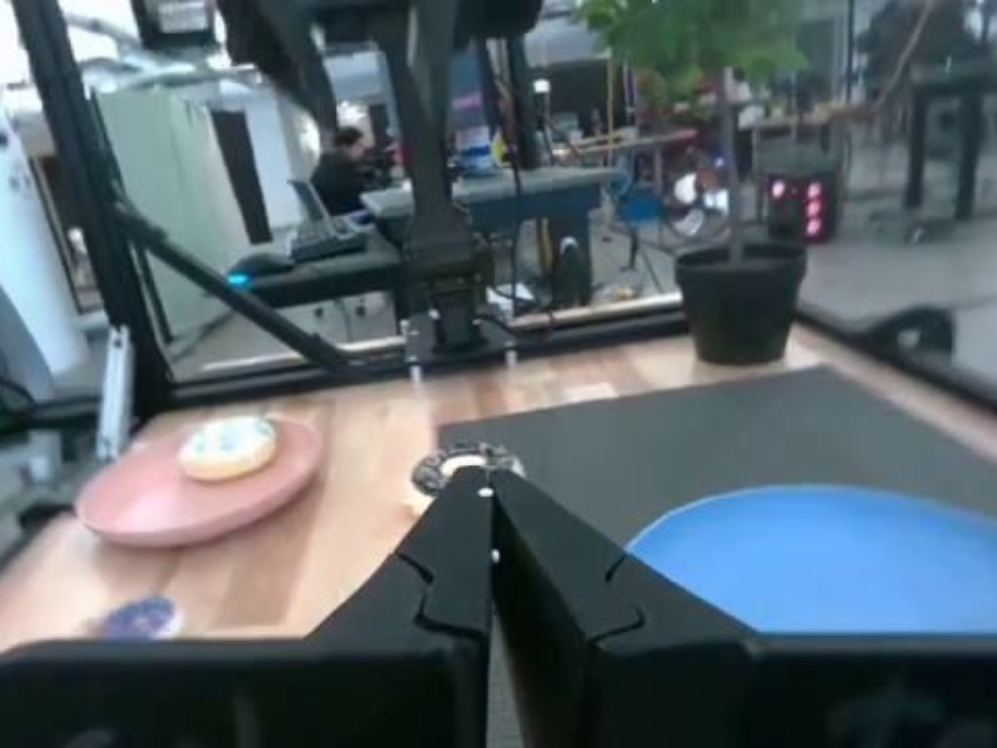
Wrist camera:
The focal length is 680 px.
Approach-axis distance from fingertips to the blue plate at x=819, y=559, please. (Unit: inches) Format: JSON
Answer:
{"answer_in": 7.8}
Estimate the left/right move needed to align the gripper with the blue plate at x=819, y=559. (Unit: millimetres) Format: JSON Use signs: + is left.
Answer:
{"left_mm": -196}
